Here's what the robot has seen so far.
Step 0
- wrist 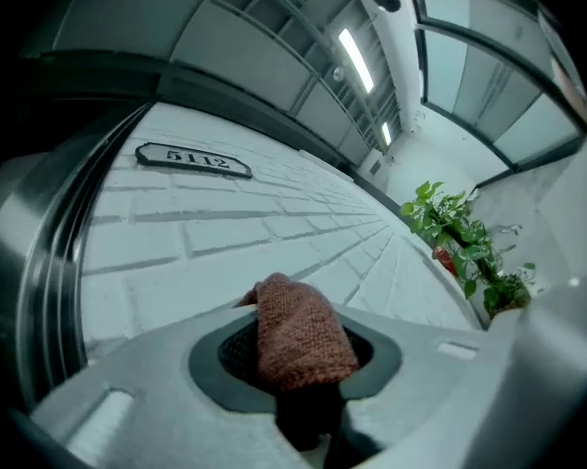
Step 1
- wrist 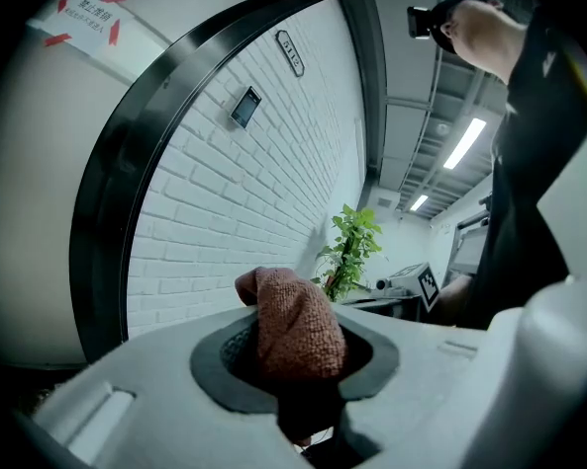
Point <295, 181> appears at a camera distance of 0.857 m.
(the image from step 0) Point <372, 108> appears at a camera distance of 2.404 m.
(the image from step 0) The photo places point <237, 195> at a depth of 0.263 m.
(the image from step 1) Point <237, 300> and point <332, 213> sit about 1.379 m from each other.
